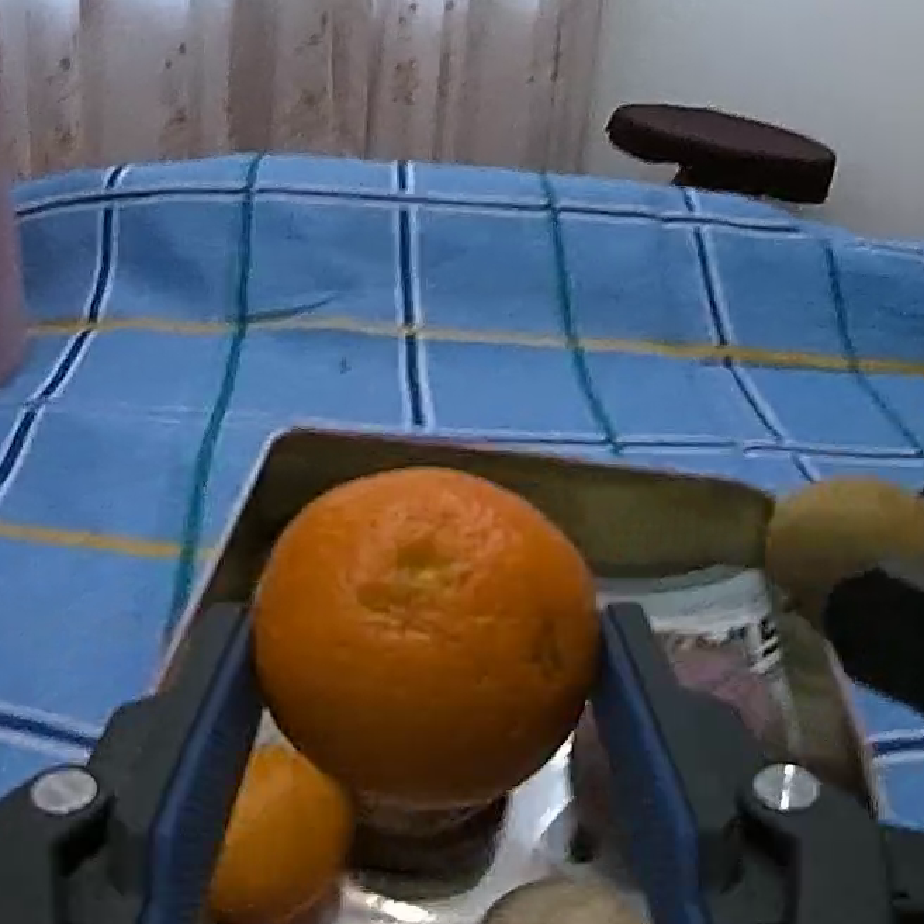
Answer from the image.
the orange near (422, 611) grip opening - 4.4 cm
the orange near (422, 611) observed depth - 9.9 cm
